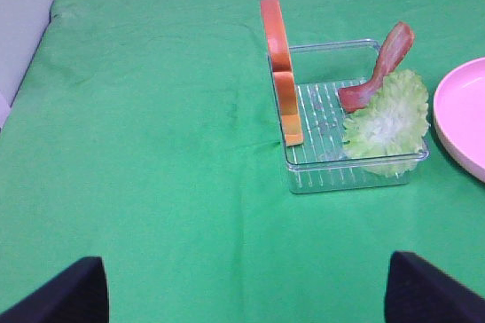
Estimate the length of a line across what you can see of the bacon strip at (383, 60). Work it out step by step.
Physical size ≈ 11.0 cm
Opposite edges: (343, 108), (411, 29)
Size in pixels = sqrt((411 - 343)^2 + (108 - 29)^2) = 104 px
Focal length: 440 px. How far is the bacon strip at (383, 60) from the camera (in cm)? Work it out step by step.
Depth = focal length * physical size / size in pixels = 440 * 11.0 / 104 = 46.5 cm
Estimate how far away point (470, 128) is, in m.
0.475
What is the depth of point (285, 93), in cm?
42.8
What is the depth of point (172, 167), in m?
0.475
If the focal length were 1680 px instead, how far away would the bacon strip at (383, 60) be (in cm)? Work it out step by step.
Depth = focal length * physical size / size in pixels = 1680 * 11.0 / 104 = 177.7 cm
